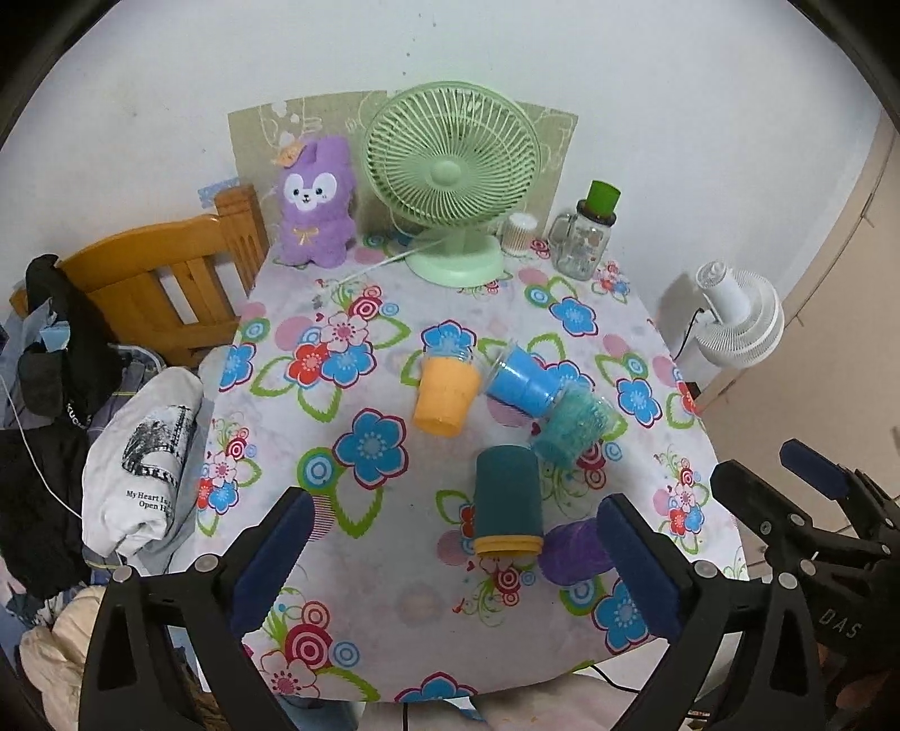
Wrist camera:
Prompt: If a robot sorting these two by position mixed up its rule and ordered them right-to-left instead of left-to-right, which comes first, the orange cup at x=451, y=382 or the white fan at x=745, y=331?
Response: the white fan

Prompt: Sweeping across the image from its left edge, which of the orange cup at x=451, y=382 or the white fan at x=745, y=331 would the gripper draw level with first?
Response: the orange cup

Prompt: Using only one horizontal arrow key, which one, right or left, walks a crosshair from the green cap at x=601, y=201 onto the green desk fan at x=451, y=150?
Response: left

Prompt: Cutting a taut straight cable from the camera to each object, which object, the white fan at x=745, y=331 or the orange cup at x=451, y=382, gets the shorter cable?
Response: the orange cup

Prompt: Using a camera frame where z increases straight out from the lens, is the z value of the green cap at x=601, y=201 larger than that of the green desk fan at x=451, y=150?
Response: yes

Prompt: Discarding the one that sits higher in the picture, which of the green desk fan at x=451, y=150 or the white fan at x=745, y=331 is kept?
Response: the white fan

